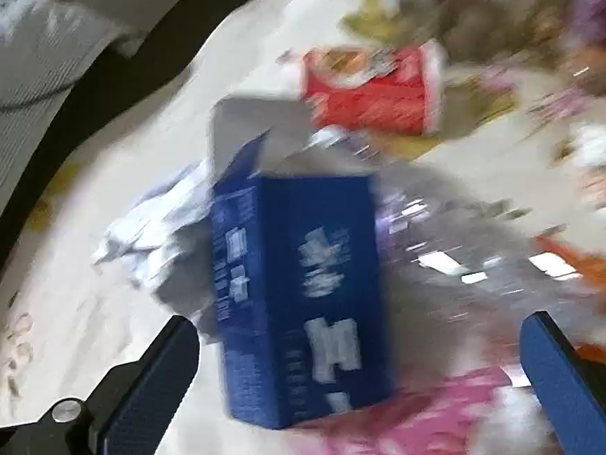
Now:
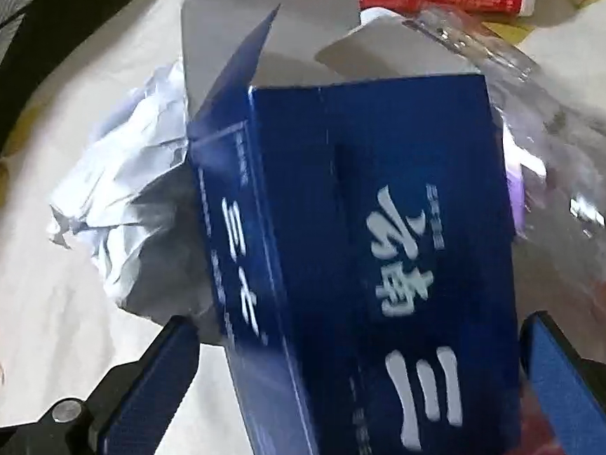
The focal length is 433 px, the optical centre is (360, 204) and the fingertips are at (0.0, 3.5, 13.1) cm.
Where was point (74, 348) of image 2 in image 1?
[97, 341]
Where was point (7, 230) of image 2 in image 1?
[46, 252]
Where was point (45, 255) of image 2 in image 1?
[80, 273]
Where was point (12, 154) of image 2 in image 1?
[54, 195]
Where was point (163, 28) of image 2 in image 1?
[182, 122]
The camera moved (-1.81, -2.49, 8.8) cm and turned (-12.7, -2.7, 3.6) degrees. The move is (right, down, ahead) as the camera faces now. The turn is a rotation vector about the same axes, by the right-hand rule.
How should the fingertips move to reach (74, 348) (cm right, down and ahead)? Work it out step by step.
Match in image 1: (97, 341)
Lens distortion: large, but it mostly cancels out here
Corrected for the turn = (97, 341) rotated by (12.7, 2.7, -3.6) degrees = (141, 253)
Disparity in y = 253 − 348 = -95 px
Pixels from centre = 253 − 204 = 49 px
Depth = (focal length × move down − pixels from centre × move ahead) ÷ disparity = (433 × (-2.49) − 49 × 8.8) ÷ (-95) = (-1078.17 − 431.2) ÷ (-95) = -1509.37 ÷ (-95) = 15.9 cm
Right of the camera ≈ -13.1 cm
Down from the camera ≈ 6.6 cm
From the fingertips = (right, down, depth) − fingertips = (-13.1, 6.6, 15.9) − (0.0, 3.5, 13.1) = (-13.1, 3.1, 2.8) cm
Between the fingers? no
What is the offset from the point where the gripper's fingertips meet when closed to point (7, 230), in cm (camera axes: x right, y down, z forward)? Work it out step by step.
Match in image 1: (46, 252)
Lens distortion: too large to triangulate
Estimated depth ≈ 18.7 cm
Right of the camera ≈ -20.3 cm
Down from the camera ≈ 1.5 cm
From the fingertips = (right, down, depth) − fingertips = (-20.3, 1.5, 18.7) − (0.0, 3.5, 13.1) = (-20.3, -2.0, 5.6) cm
Between the fingers? no
